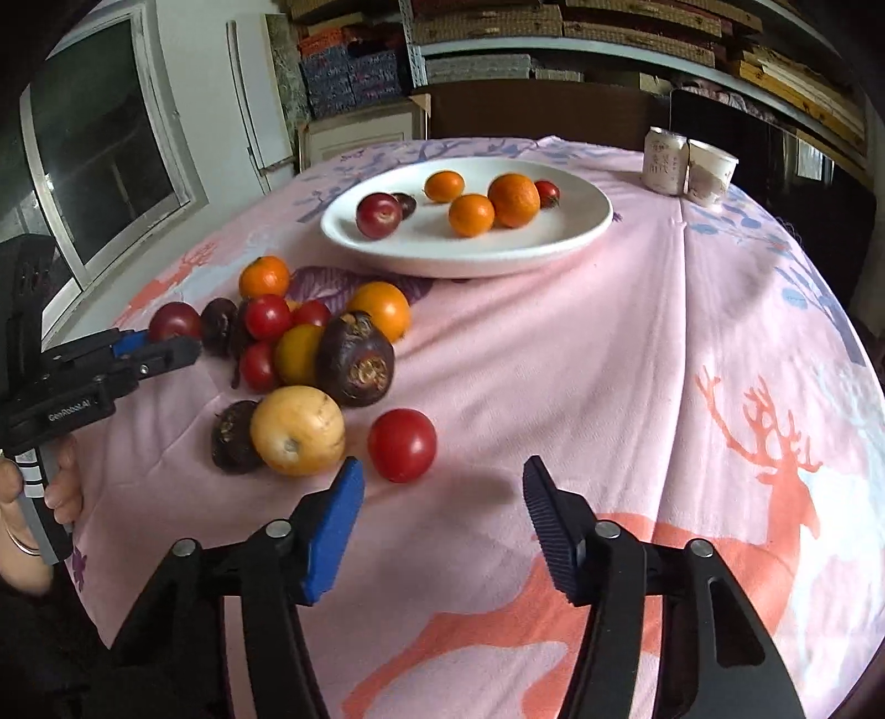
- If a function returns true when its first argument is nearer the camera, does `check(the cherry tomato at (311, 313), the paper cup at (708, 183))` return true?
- yes
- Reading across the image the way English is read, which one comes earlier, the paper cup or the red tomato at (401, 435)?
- the red tomato
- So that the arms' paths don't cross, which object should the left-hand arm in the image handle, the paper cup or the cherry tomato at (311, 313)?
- the cherry tomato
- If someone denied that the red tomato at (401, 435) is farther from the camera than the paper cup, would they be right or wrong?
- right
